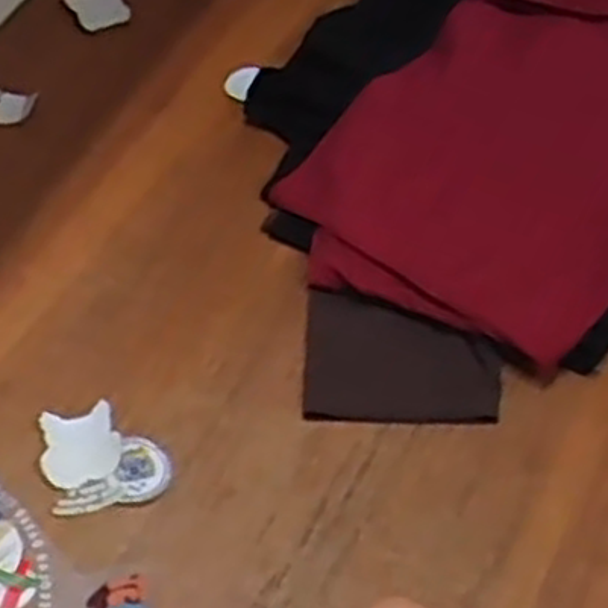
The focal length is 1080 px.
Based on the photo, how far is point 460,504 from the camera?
0.905 meters

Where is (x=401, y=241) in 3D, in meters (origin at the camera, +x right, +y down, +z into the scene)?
(0.100, -0.064, 1.132)

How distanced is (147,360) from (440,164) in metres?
0.388

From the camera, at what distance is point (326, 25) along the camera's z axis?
3.959 feet

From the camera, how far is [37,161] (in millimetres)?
1171

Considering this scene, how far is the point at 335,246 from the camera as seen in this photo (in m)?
1.029

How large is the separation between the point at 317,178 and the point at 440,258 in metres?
0.153

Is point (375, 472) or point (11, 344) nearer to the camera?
point (375, 472)

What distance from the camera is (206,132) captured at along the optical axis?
1.186m

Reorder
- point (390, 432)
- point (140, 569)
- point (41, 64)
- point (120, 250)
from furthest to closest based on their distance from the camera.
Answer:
point (41, 64), point (120, 250), point (390, 432), point (140, 569)

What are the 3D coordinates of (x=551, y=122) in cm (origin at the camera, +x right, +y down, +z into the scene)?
(26.7, -19.6, 119.2)

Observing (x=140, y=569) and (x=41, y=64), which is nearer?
(x=140, y=569)

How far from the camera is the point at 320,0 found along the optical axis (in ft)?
4.440

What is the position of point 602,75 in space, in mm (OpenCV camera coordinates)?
(327, -250, 1216)

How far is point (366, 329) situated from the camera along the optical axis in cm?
102.1

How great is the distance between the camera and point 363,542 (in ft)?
2.874

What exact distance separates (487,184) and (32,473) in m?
0.568

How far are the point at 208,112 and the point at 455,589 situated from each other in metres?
0.603

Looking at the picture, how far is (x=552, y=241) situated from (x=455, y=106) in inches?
7.07

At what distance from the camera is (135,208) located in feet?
3.719

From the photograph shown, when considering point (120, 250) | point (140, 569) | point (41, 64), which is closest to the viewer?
point (140, 569)

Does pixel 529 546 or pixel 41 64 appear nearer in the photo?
pixel 529 546

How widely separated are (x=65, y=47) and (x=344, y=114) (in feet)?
1.207
